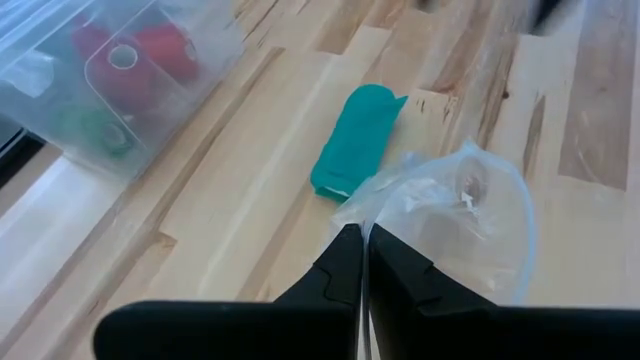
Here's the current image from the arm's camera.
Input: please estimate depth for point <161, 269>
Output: It's about 26.3 centimetres away.
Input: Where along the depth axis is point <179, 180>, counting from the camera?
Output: 30.8 centimetres, roughly.
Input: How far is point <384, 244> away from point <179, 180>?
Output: About 27.1 centimetres, straight-line.
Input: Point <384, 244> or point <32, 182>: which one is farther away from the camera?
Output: Point <32, 182>, I'd say.
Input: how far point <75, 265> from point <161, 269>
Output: It's about 8.3 centimetres.
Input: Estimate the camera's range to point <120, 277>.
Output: The camera is 26.5 centimetres from point <120, 277>.
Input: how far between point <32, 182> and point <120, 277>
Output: Just about 17.2 centimetres.
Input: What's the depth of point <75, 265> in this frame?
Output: Approximately 27.7 centimetres.
